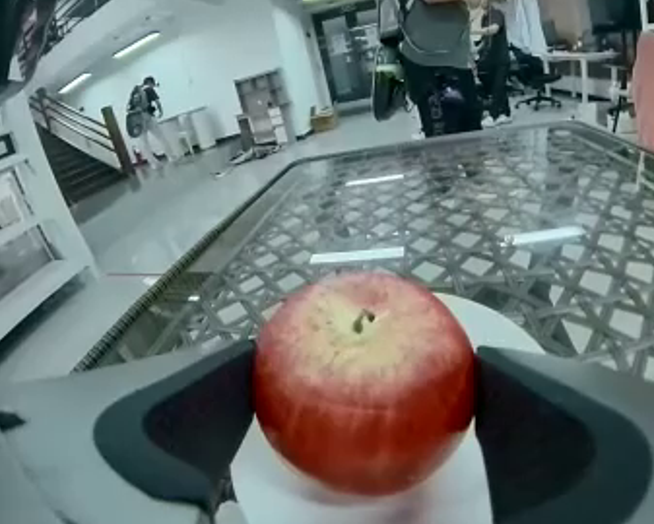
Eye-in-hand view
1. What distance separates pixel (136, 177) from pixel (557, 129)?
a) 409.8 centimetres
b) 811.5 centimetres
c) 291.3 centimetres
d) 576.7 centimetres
d) 576.7 centimetres
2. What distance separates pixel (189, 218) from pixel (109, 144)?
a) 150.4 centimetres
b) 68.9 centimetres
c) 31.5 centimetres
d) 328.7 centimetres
d) 328.7 centimetres
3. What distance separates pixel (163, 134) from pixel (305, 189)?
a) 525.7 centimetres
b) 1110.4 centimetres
a) 525.7 centimetres
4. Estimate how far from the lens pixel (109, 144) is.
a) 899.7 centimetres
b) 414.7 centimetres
b) 414.7 centimetres
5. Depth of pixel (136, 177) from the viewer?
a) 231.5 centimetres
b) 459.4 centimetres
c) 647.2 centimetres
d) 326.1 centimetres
b) 459.4 centimetres
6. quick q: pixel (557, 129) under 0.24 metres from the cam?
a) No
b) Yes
a) No
